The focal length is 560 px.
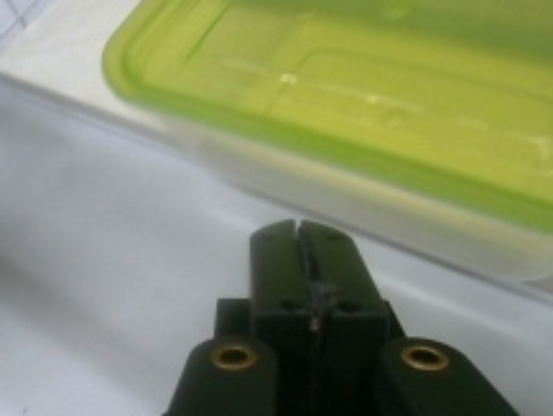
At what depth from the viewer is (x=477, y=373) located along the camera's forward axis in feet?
0.24

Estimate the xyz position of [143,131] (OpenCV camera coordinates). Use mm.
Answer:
(-54, -31, 225)

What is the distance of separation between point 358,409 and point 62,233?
0.17 metres

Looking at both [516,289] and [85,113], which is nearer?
[516,289]

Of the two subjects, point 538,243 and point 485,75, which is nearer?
point 538,243

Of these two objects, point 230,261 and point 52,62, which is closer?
point 230,261

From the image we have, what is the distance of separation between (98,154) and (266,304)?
17.5 centimetres

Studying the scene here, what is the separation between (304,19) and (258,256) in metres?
0.16

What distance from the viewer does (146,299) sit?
0.19 metres

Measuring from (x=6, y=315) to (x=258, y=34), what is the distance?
0.485ft

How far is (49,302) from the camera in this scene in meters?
0.20

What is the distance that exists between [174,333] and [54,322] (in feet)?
0.15

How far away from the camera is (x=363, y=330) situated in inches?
3.15

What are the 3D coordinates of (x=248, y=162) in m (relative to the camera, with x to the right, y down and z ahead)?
(-0.010, -0.016, 0.201)

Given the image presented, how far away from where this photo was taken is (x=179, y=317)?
18.4 centimetres

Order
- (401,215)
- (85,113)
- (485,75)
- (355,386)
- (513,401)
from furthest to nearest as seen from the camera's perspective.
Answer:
1. (85,113)
2. (485,75)
3. (401,215)
4. (513,401)
5. (355,386)

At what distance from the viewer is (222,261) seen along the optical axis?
0.19m

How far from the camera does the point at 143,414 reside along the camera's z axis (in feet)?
0.55

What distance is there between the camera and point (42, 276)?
20.5cm

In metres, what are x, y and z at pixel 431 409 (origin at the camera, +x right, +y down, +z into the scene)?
(0.018, 0.024, 0.065)

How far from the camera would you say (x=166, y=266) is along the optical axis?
19.7 centimetres

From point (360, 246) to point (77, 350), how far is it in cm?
10.3

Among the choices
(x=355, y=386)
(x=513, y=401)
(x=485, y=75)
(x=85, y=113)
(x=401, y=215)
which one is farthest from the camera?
(x=85, y=113)
